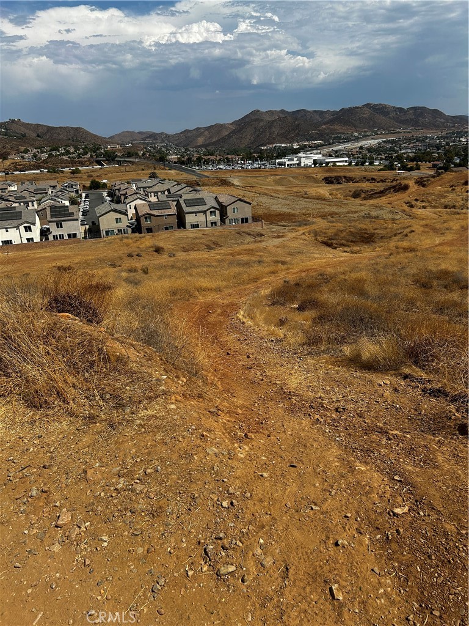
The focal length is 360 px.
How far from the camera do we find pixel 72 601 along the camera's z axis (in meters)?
4.16

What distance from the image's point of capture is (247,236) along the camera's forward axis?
173ft

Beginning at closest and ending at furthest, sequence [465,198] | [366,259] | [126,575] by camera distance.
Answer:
[126,575] < [366,259] < [465,198]

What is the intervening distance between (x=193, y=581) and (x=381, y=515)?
2.95 m

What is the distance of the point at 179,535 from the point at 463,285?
2570 cm

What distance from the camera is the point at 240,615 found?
4.14 meters

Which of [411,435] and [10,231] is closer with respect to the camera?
[411,435]

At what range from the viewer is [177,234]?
54469mm

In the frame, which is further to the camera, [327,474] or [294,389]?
[294,389]

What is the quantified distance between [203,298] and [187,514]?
2054 cm

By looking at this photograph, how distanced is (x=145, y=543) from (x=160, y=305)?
16.5 meters

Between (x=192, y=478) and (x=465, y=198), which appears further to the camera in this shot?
(x=465, y=198)

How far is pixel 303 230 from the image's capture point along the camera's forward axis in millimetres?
55750

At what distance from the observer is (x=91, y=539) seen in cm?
482

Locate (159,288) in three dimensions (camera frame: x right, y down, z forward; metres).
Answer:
(-5.45, -1.79, 26.17)

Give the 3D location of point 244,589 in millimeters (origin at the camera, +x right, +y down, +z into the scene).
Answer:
(122, 3351, 4398)

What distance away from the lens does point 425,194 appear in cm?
7962

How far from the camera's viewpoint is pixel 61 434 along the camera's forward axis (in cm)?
658

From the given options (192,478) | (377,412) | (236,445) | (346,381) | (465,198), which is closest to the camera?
(192,478)

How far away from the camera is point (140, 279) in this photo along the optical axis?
29.0 m

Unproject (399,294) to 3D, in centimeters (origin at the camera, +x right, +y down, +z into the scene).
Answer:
(983, -107, 2153)

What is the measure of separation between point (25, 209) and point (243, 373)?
59.4m

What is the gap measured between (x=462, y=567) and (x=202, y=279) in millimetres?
26740
